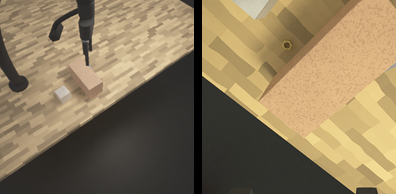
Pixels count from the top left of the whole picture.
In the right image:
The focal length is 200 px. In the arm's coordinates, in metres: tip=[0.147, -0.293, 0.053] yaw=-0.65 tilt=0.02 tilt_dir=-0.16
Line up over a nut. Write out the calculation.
Nut: pixel (284, 47)
Going straight down, the gripper lands at: (312, 98)
Offset right in the picture ~ -0.041 m
Offset up in the picture ~ 0.044 m
Picture right, in the arm's axes = (cos(yaw), sin(yaw)) = (cos(-0.65), sin(-0.65)) = (0.796, -0.605)
Picture up, in the arm's axes = (-sin(yaw), cos(yaw)) = (0.605, 0.796)
Move = offset right * picture right + offset up * picture up = -0.041 * (0.796, -0.605) + 0.044 * (0.605, 0.796) = (-0.006, 0.060) m
New position = tip + move = (0.147, -0.293) + (-0.006, 0.060) = (0.141, -0.233) m
Length of the move = sqrt((-0.006)**2 + 0.060**2) = 0.060 m
Already lined up (within 0.02 m)? 0.060 >= 0.02, so no
